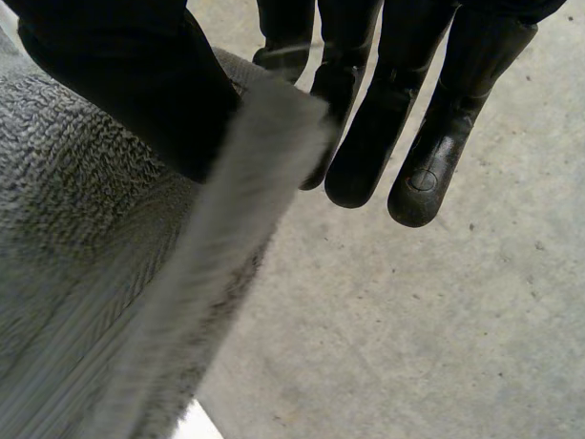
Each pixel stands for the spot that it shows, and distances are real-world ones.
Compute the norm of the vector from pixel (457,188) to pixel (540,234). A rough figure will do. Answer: Approximately 15 centimeters
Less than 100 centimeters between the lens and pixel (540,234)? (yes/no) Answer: Yes
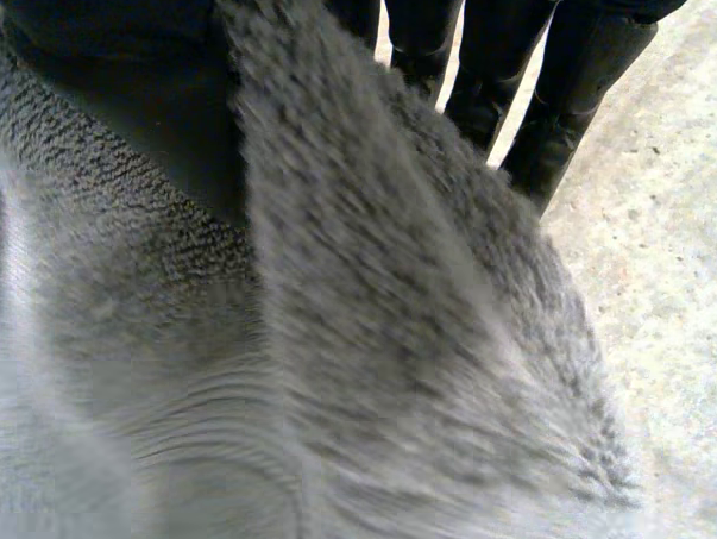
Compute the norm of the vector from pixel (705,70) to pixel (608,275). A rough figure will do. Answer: Approximately 26 centimeters
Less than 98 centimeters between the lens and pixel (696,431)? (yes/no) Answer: Yes
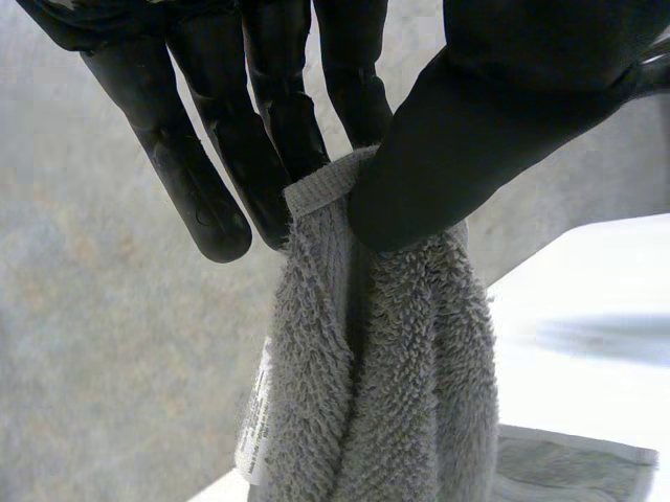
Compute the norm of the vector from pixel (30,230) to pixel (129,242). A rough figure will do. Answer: Approximately 13 centimeters
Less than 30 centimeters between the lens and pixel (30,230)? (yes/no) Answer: No
